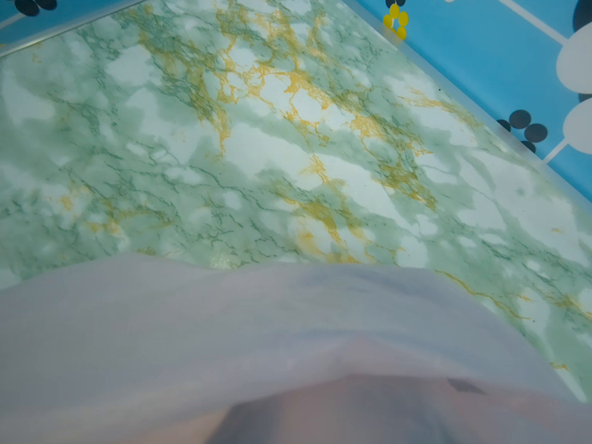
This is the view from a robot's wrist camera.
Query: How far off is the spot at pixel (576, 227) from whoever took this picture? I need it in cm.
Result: 20.1
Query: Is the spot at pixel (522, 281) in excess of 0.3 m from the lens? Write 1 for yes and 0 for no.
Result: 0
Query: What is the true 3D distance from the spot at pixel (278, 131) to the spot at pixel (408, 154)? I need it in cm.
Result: 12.3
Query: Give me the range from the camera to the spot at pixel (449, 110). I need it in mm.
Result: 242
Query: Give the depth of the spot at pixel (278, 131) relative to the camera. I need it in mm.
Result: 235
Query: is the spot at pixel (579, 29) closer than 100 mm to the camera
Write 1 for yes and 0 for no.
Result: 0
